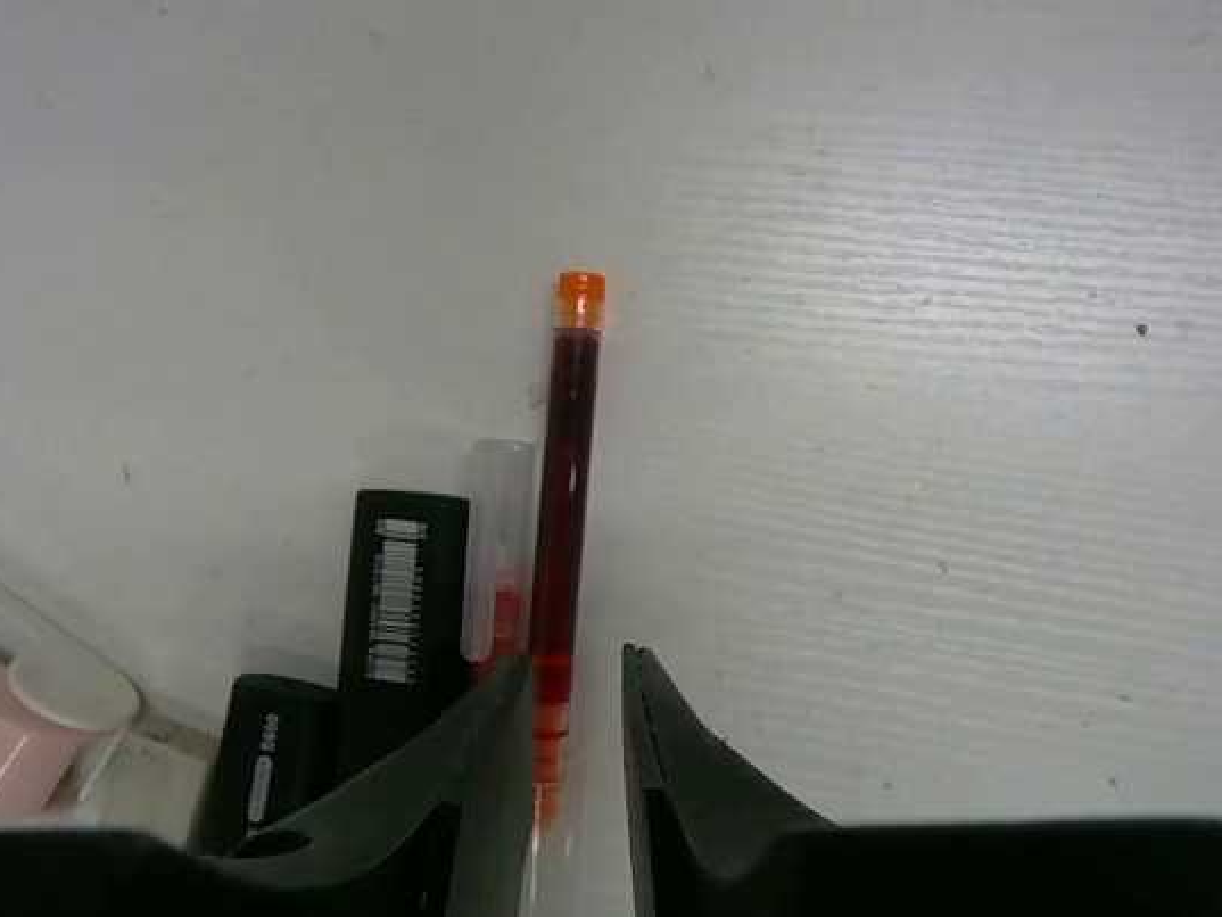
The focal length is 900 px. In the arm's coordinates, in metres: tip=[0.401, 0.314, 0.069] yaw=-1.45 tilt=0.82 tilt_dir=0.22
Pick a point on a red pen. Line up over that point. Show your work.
Red pen: pixel (583, 290)
Going straight down, the gripper lands at: (606, 634)
Gap right in the picture ≈ -0.003 m
Gap up in the picture ≈ 0.069 m
Picture right, in the arm's axes = (cos(yaw), sin(yaw)) = (cos(-1.45), sin(-1.45)) = (0.121, -0.993)
Picture up, in the arm's axes = (-sin(yaw), cos(yaw)) = (0.993, 0.121)
Move = gap right × picture right + gap up × picture up = -0.003 × (0.121, -0.993) + 0.069 × (0.993, 0.121) = (0.068, 0.011) m
New position = tip + move = (0.401, 0.314) + (0.068, 0.011) = (0.469, 0.325) m
Length of the move = √(0.068² + 0.011²) = 0.069 m
Lined up before moving (within 0.02 m)? 0.069 ≥ 0.02, so no
